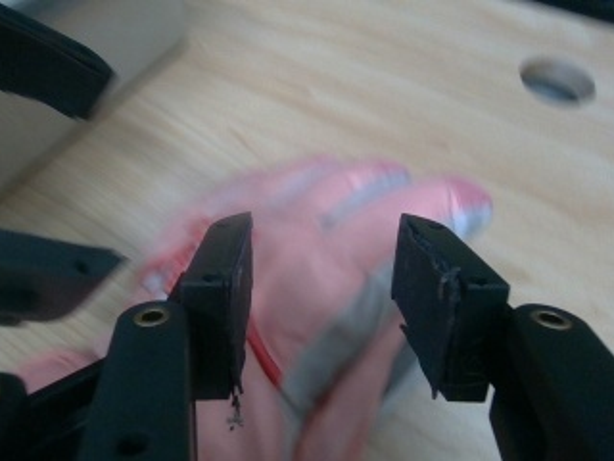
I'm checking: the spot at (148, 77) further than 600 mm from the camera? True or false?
false
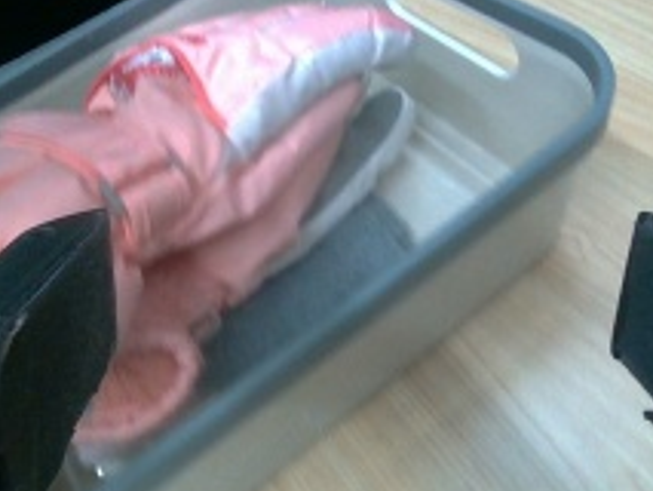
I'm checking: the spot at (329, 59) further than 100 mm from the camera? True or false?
true
